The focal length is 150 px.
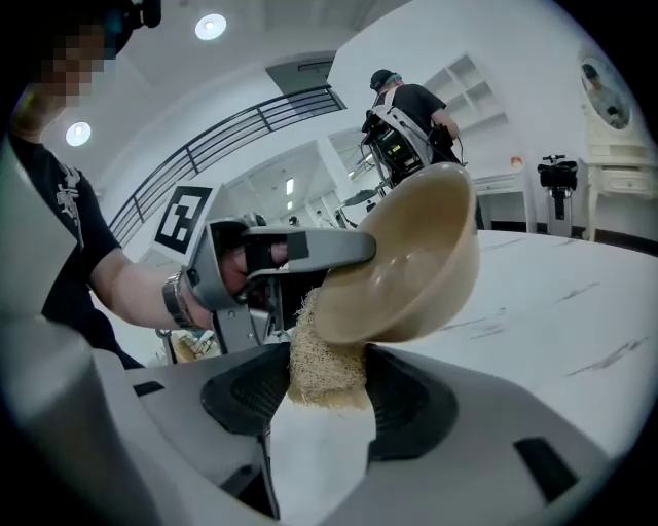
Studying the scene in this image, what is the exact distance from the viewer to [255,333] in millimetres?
123

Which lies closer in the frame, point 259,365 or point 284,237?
point 259,365

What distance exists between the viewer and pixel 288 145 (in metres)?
2.178

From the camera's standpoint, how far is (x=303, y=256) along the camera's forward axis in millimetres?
121

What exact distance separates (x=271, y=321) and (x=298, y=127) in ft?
10.562

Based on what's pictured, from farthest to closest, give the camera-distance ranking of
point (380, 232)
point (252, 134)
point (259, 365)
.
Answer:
point (252, 134) > point (380, 232) > point (259, 365)

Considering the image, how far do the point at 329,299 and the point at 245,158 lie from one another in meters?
2.986

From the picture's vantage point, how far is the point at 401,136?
1.872 ft

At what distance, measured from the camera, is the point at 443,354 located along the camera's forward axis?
6.78 inches

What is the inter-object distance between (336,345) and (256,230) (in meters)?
0.100

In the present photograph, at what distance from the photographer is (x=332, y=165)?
8.040 feet

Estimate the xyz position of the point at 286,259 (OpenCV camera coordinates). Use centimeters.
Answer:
(-3.4, -0.6, 12.2)

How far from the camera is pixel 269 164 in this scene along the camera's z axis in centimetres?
237.6

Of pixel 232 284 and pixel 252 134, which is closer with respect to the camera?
pixel 232 284

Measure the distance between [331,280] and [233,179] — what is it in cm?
291.3

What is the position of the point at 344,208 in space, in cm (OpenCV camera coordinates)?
(21.6, -78.8, 198.0)

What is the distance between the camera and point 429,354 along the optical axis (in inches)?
7.31

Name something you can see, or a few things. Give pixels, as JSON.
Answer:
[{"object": "bowl", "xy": [412, 272]}]
